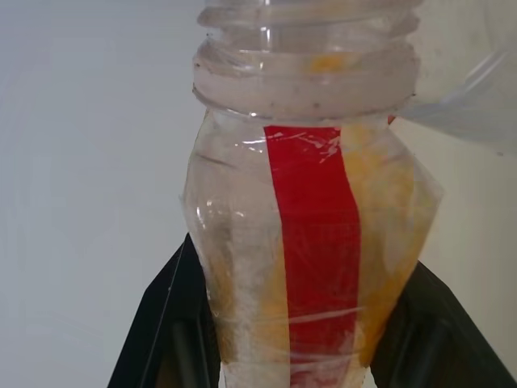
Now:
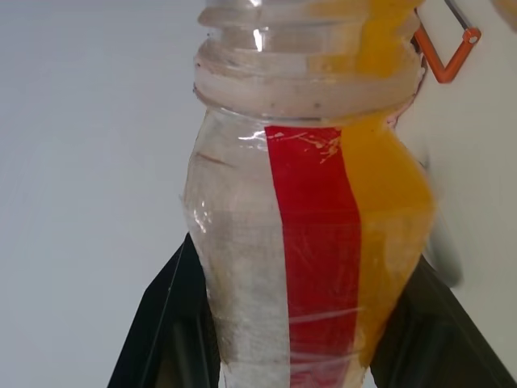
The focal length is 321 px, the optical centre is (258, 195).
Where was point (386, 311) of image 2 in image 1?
on the gripper
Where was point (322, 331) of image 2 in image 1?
on the gripper
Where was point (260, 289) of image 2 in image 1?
moved
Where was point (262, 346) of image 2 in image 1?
moved
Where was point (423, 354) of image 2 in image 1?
on the gripper
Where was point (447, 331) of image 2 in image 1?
on the gripper
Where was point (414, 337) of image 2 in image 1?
on the gripper
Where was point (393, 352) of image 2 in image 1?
on the gripper
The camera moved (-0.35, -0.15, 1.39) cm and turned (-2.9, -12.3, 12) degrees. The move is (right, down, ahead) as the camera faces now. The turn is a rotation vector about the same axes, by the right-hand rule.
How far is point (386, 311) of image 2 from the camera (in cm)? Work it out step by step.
Same point in image 1: it moves with the camera, so can't triangulate
Depth ≈ 6.5 cm
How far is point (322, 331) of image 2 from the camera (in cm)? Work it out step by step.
Same point in image 1: it moves with the camera, so can't triangulate
Depth ≈ 6.3 cm
